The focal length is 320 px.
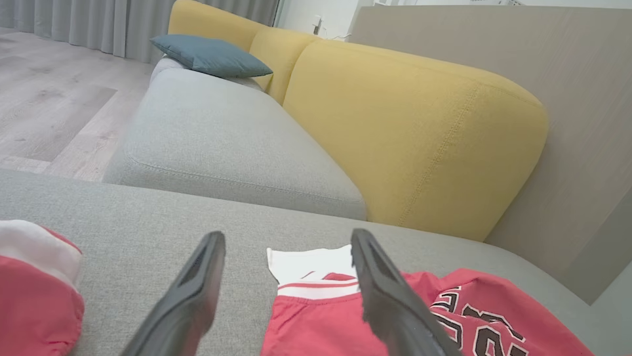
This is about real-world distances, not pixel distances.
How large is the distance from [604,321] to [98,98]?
7.323 feet

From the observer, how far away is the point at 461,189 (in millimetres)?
735

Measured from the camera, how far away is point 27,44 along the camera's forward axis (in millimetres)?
2357

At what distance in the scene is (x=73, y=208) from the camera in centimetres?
31.3

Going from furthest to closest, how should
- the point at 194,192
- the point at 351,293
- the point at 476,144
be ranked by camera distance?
1. the point at 476,144
2. the point at 194,192
3. the point at 351,293

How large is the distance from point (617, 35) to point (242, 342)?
95.6 cm

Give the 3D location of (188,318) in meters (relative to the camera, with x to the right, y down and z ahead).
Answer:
(-0.029, 0.032, 0.069)

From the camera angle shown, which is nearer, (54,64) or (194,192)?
(194,192)

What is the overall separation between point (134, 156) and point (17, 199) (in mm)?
274

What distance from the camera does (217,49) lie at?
5.495 ft

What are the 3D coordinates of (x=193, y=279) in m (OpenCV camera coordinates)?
(-0.032, 0.026, 0.079)

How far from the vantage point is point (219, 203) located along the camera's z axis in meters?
0.439

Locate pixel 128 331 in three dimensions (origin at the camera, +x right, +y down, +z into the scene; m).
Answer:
(-0.133, 0.109, 0.205)

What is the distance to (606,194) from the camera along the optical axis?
686 mm

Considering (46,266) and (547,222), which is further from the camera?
(547,222)

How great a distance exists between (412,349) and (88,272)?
27.3cm

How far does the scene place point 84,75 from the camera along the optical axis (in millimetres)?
2106

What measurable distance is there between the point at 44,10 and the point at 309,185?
3.545 meters

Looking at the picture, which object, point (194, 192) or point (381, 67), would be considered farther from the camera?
point (381, 67)

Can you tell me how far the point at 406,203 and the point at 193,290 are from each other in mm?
713

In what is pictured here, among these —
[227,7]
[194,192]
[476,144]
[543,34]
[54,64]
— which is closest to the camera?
[194,192]

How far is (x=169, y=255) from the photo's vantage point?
291mm

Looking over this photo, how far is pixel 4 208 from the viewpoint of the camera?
0.908 feet
